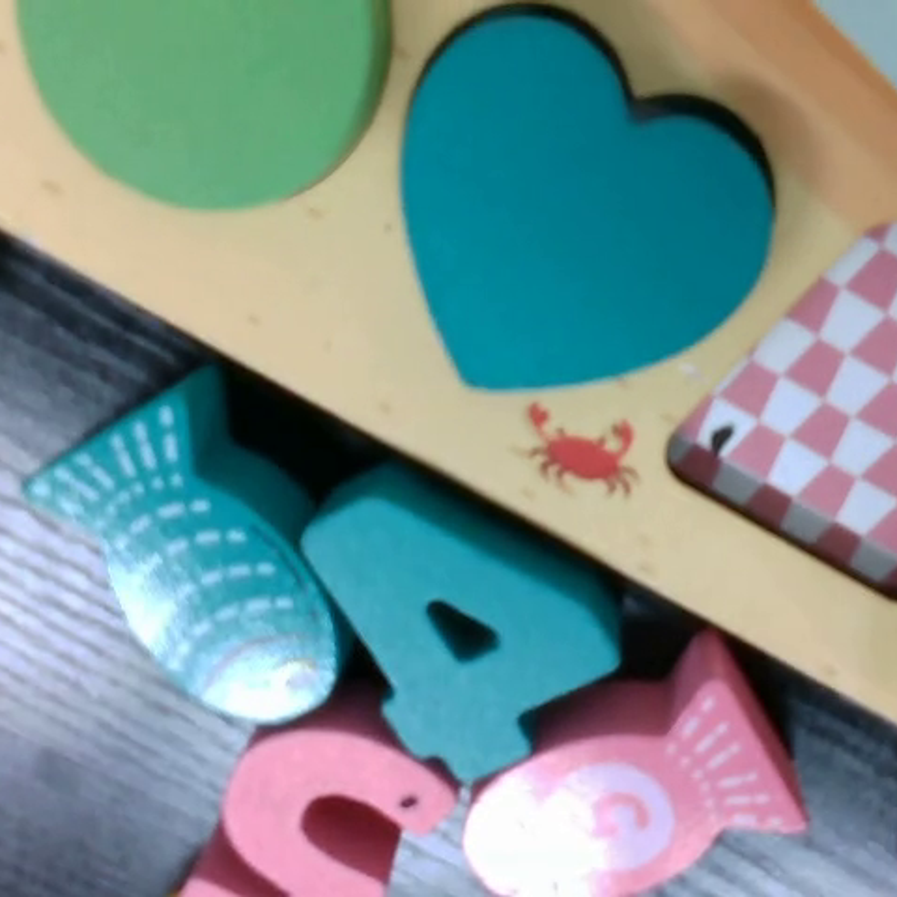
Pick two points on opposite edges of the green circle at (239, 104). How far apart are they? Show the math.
True size ~ 3.1 cm
Opposite edges: (47, 104), (374, 104)
Apparent size = 374 - 47 = 327 px
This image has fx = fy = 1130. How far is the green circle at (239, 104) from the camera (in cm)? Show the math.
Distance = focal length * true size / apparent size = 1130 * 3.1 / 327 = 10.7 cm
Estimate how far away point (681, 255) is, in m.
0.108
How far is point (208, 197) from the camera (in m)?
0.110
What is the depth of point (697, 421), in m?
0.125
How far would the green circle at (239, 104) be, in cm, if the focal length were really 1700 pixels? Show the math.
Distance = focal length * true size / apparent size = 1700 * 3.1 / 327 = 16.1 cm
